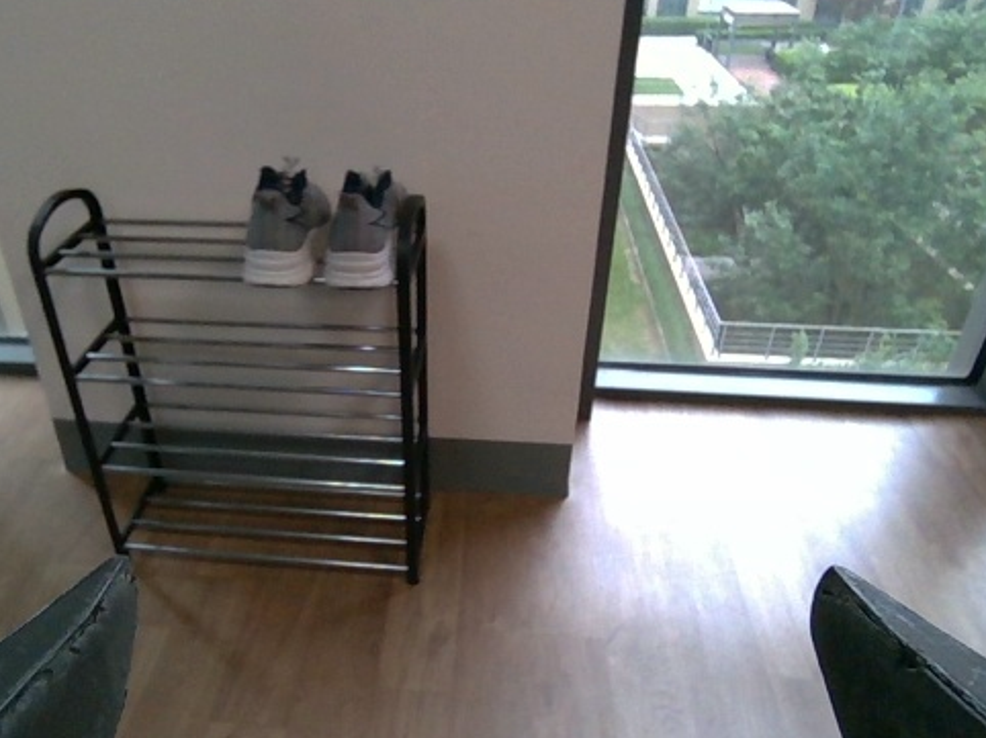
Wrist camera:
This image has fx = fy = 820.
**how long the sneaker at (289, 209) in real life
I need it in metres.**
0.137

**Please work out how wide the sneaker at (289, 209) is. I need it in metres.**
0.089

